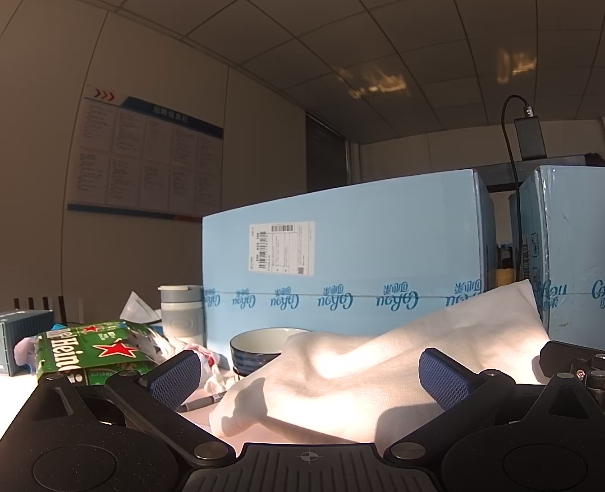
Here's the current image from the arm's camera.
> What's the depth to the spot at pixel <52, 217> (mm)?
About 1466 mm
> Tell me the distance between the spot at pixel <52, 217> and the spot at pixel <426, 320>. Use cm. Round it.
About 192 cm
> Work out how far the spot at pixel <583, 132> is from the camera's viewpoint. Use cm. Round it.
About 289 cm
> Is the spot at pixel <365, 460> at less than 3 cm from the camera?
Nope
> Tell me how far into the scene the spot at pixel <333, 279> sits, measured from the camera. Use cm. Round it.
About 45 cm
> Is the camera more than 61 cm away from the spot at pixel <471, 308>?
Nope
